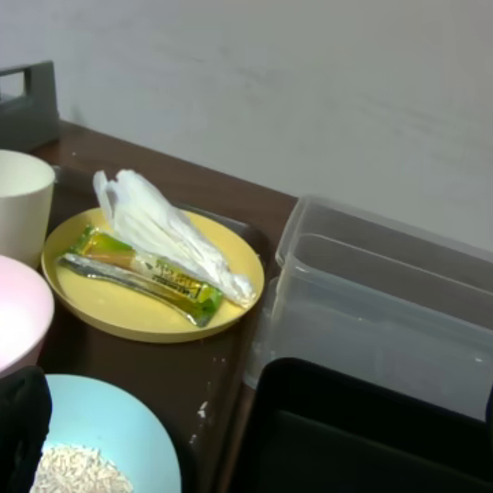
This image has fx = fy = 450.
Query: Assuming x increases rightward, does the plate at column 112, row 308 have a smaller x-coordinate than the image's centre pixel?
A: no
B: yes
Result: B: yes
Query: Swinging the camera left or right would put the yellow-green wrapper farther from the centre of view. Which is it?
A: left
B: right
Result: B: right
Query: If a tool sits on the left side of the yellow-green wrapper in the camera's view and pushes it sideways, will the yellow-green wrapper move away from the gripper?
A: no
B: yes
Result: A: no
